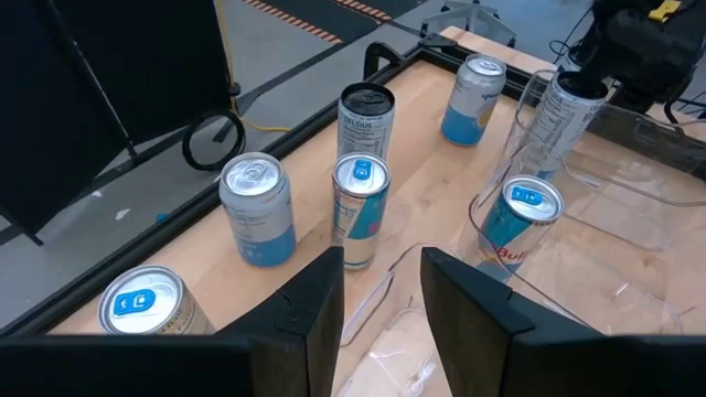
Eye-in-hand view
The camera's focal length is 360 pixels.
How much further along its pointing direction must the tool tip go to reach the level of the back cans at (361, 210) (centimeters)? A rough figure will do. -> Roughly 20 centimeters ahead of the tips.
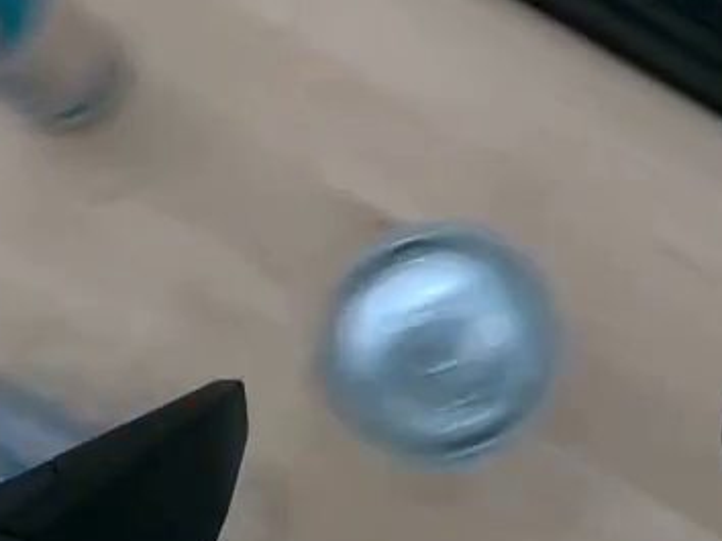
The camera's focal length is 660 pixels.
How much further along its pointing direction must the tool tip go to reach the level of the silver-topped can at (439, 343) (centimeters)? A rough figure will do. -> Roughly 5 centimeters ahead of the tips.
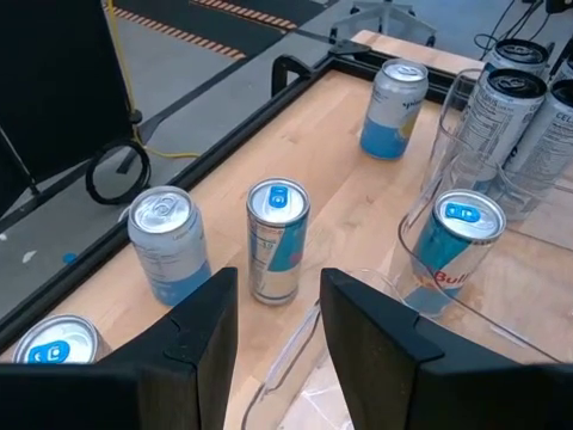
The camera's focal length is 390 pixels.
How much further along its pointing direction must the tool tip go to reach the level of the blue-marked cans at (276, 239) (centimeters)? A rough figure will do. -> Roughly 20 centimeters ahead of the tips.
